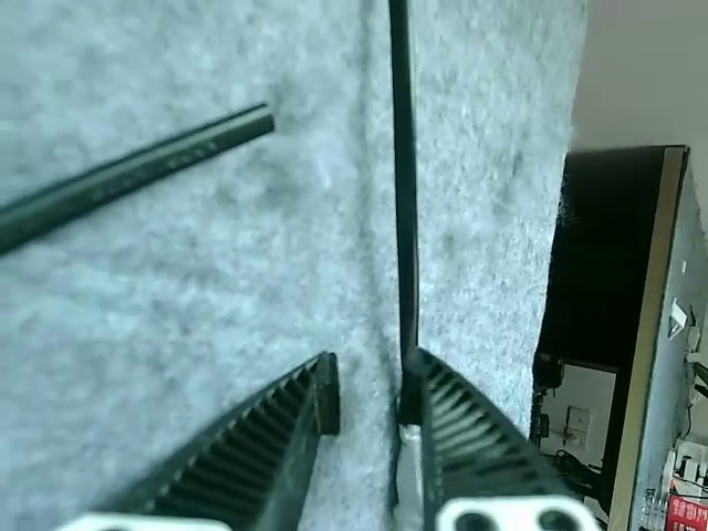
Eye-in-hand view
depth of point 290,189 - 119 millimetres
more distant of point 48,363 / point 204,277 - Point 204,277
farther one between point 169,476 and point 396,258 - Point 396,258
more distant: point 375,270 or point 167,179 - Point 375,270
